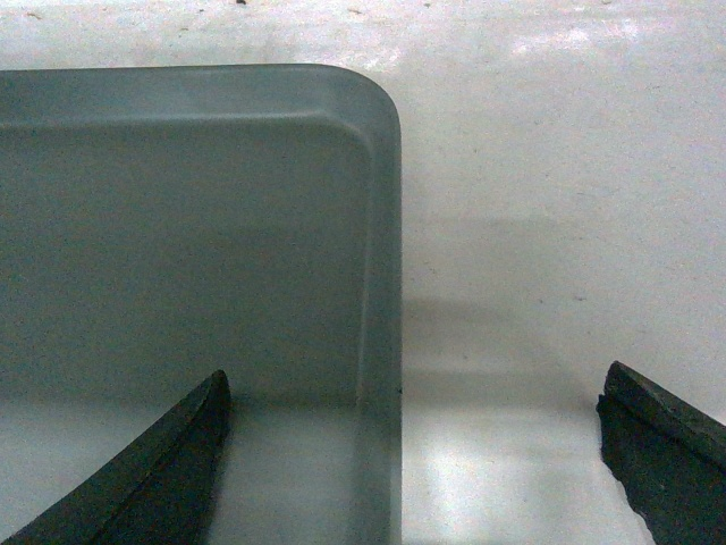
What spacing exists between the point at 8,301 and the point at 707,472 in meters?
0.155

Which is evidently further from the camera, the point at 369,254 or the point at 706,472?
the point at 369,254

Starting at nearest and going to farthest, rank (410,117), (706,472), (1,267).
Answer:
(706,472) < (1,267) < (410,117)

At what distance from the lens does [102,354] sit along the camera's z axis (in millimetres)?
108

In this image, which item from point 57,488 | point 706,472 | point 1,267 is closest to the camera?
point 706,472

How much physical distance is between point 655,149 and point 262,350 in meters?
0.130

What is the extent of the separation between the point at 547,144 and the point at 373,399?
96mm

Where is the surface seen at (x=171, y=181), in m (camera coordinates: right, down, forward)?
(-0.059, -0.029, 0.136)

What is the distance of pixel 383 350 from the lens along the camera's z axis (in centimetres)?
10.9

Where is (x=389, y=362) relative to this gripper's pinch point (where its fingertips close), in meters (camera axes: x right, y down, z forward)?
(-0.004, -0.003, 0.004)

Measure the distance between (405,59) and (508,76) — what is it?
0.128 feet

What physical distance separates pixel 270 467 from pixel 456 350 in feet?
0.158

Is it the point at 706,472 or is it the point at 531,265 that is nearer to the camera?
the point at 706,472

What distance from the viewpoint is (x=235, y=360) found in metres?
0.106

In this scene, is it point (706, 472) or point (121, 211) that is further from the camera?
point (121, 211)

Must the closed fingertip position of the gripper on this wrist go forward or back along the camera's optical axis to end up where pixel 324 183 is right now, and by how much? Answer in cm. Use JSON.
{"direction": "forward", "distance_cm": 3.0}

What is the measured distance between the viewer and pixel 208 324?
0.111m

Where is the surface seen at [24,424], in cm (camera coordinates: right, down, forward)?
(-7.9, 3.4, 10.2)

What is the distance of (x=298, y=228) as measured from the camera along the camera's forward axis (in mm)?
124

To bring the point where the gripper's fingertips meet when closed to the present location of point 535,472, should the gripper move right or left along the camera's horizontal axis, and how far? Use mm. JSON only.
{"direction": "right", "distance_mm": 26}

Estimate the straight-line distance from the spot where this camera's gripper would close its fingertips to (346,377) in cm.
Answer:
1.5

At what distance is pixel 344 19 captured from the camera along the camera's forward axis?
0.183m

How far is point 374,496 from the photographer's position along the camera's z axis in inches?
3.59

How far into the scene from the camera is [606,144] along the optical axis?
0.458 ft

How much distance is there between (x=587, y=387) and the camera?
0.330 feet

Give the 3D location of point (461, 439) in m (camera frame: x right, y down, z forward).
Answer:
(0.020, 0.034, 0.095)

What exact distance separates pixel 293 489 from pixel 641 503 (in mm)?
69
